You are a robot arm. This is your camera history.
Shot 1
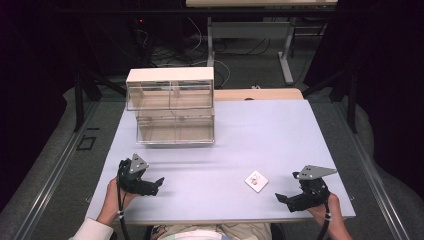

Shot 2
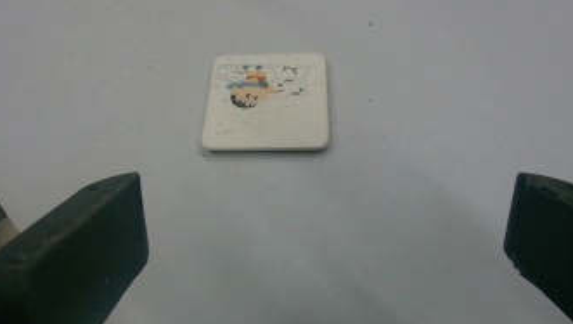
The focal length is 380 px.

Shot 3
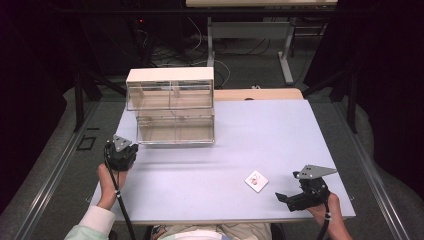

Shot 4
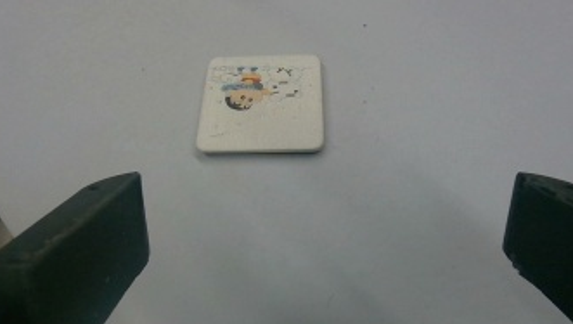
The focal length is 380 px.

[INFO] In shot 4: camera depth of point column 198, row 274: 6 in
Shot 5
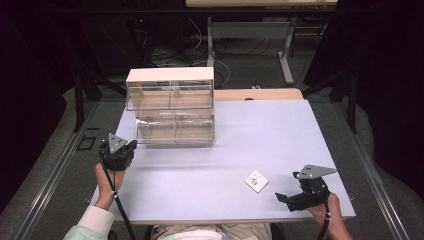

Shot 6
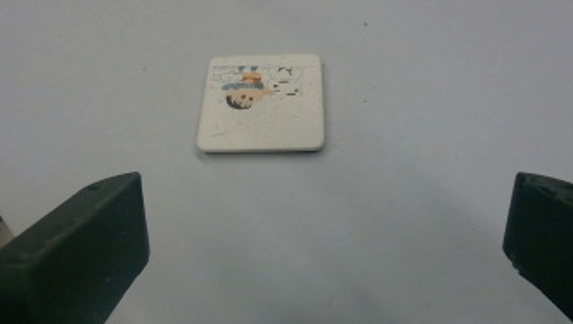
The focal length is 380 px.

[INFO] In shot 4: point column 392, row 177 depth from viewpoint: 6 in
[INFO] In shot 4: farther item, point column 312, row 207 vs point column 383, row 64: point column 383, row 64
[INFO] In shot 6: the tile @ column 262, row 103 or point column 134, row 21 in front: the tile @ column 262, row 103
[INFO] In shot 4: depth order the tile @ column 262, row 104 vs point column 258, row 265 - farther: the tile @ column 262, row 104
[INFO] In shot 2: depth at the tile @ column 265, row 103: 7 in
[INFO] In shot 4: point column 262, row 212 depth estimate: 6 in
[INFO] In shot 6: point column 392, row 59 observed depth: 8 in
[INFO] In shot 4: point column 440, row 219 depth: 6 in
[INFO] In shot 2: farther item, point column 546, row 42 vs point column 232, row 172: point column 546, row 42
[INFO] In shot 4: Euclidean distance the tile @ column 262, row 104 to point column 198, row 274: 3 in
